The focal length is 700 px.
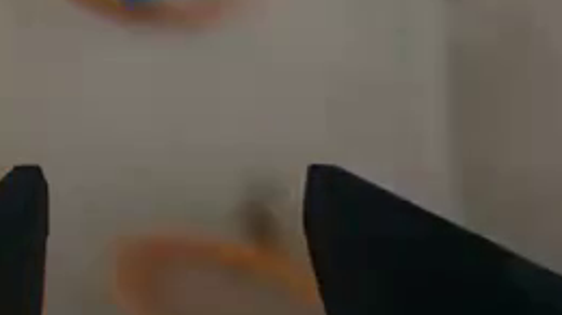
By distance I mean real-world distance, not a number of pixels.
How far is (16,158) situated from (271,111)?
0.174ft

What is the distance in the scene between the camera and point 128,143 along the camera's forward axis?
14.0cm

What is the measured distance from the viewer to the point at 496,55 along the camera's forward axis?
0.153 meters

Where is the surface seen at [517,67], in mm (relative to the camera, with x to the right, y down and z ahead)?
(47, -19, 154)

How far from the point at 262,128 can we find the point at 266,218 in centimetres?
1.8

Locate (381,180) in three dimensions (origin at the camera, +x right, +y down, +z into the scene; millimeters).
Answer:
(19, 4, 147)

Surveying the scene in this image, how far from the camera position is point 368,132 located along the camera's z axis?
0.485 feet

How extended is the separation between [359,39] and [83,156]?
6.2 centimetres

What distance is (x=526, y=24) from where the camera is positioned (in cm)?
15.5

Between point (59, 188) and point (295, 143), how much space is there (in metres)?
0.048

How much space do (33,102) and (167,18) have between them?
0.033m

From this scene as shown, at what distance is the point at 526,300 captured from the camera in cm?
7.4

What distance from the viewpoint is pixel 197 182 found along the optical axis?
142 millimetres

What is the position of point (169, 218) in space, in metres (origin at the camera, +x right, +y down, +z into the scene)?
(-0.022, 0.012, 0.140)

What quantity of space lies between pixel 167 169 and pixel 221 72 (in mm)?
23

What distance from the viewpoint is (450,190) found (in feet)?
0.490

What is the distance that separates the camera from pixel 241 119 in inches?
5.67

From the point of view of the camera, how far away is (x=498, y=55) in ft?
0.503
